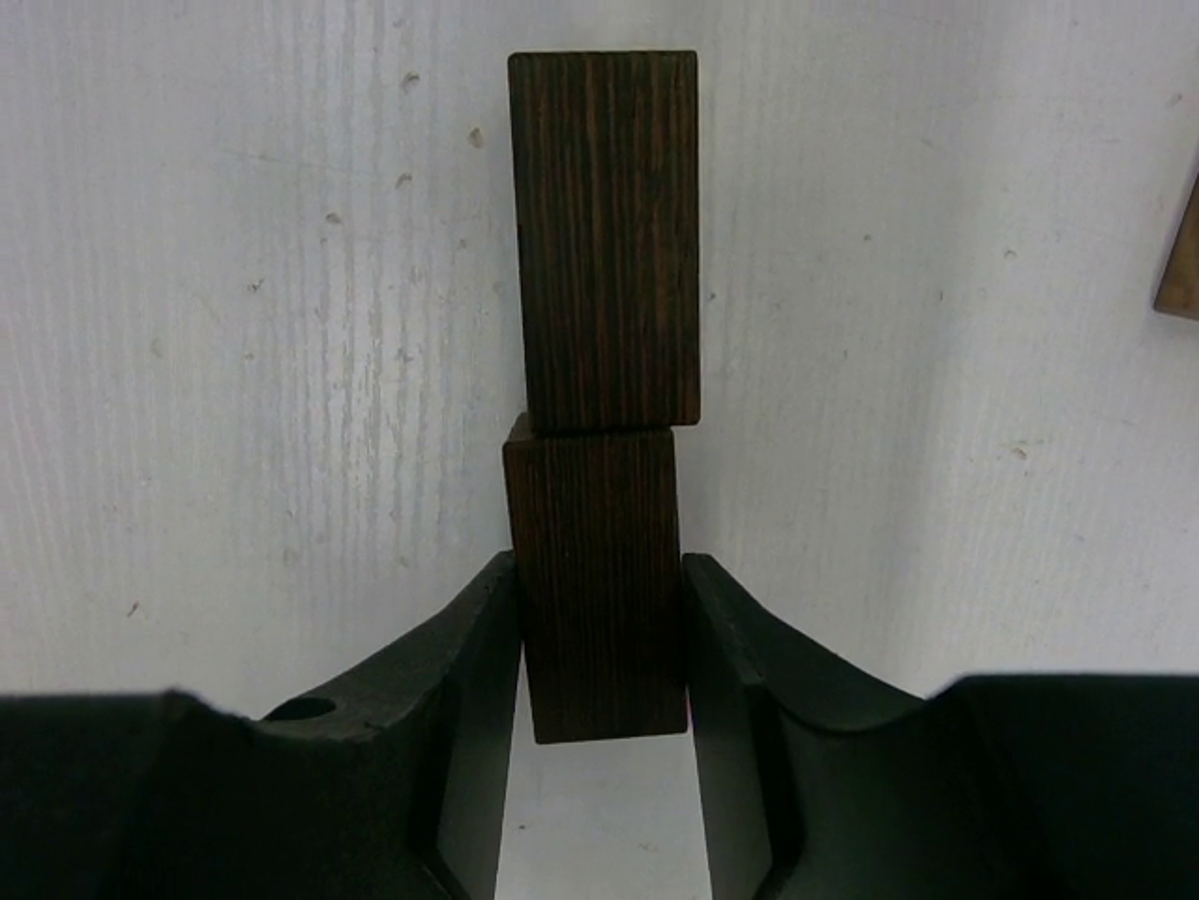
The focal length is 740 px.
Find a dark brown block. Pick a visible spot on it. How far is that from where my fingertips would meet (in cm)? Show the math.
Where the fingertips would meet: pixel (607, 550), depth: about 14.9 cm
Dark brown block: pixel (606, 145), depth: about 11.8 cm
Forward = object depth - fingertip depth = 11.8 - 14.9 = -3.1 cm
Right of the fingertips: about 0.0 cm
Down from the fingertips: about -6.9 cm
Distance = sqrt(forward^2 + right^2 + down^2) = sqrt((-3.1)^2 + 0.0^2 + (-6.9)^2) = 7.6 cm
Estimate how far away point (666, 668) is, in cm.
13.6
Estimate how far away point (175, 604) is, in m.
0.153
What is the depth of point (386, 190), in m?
0.138
